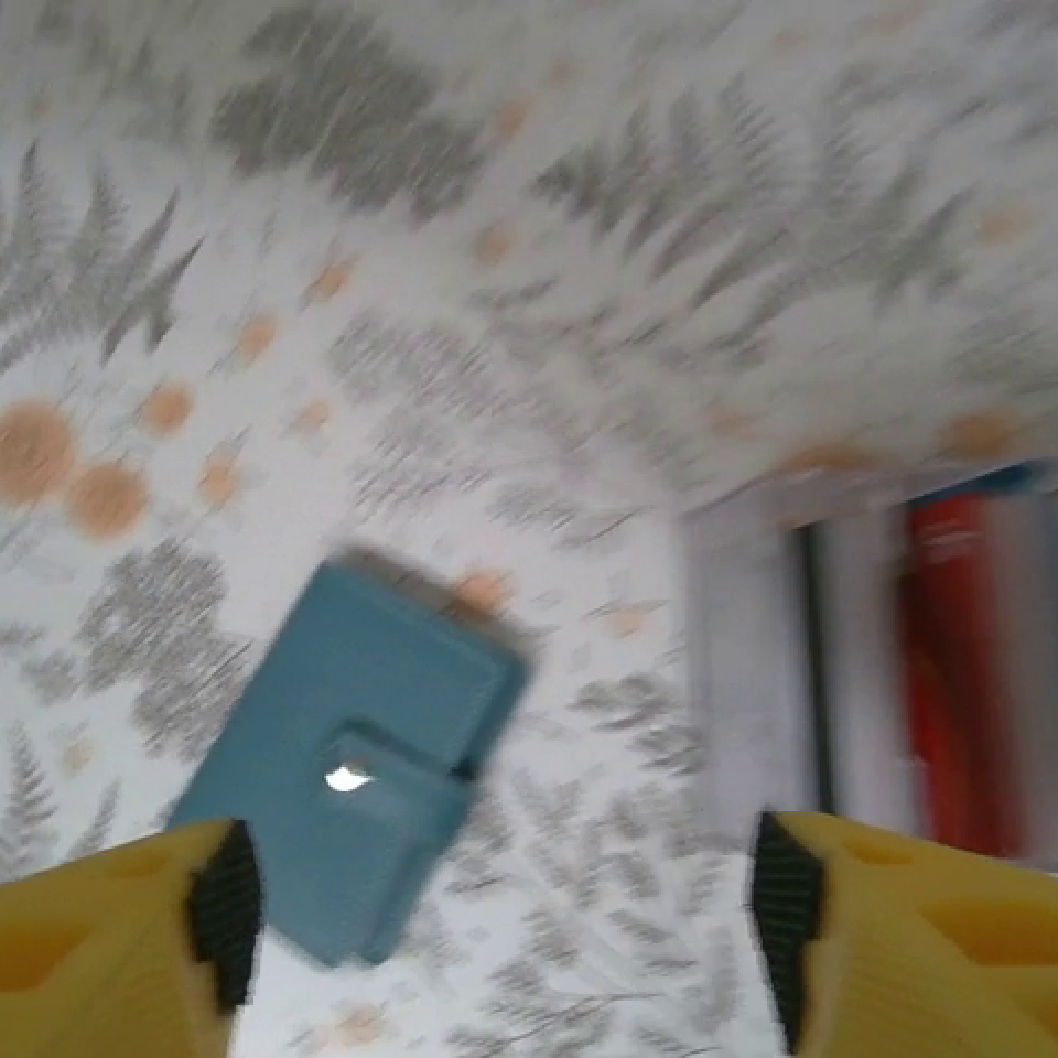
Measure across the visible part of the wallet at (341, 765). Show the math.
Actual size ≈ 8.0 cm
Edges: (234, 707), (456, 828)
Size in the image = √((456 - 234)² + (828 - 707)²) = 253 px
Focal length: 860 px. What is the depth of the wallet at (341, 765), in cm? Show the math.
Distance from the camera = focal length · actual size / size in the image = 860 · 8.0 / 253 = 27.2 cm
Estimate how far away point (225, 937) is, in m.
0.08
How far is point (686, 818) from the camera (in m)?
0.26
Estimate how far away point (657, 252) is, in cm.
31.5
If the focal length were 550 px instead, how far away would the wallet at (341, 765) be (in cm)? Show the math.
Distance from the camera = focal length · actual size / size in the image = 550 · 8.0 / 253 = 17.4 cm
